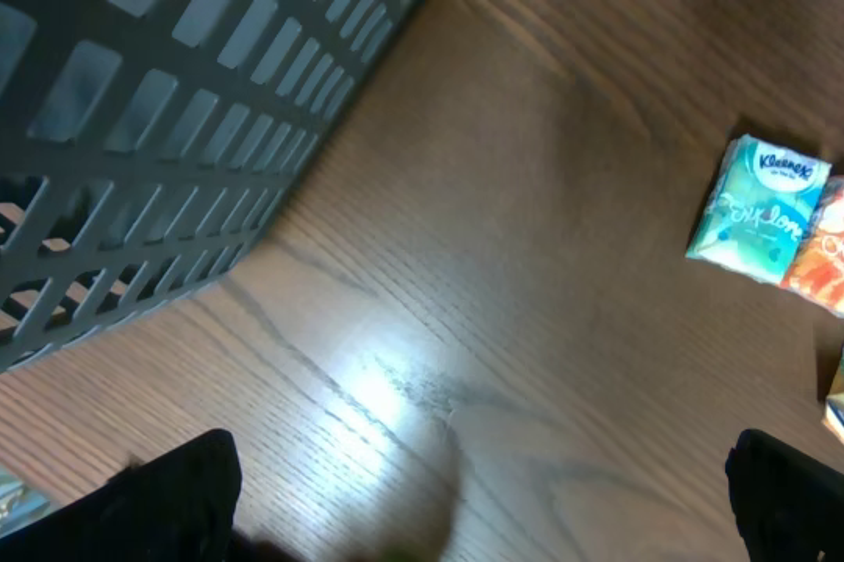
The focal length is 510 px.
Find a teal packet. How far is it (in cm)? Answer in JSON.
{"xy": [772, 180], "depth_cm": 28.1}
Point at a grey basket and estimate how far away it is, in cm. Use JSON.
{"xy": [160, 103], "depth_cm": 15.2}
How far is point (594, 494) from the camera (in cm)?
33.9
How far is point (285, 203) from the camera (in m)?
0.32
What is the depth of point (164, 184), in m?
0.18
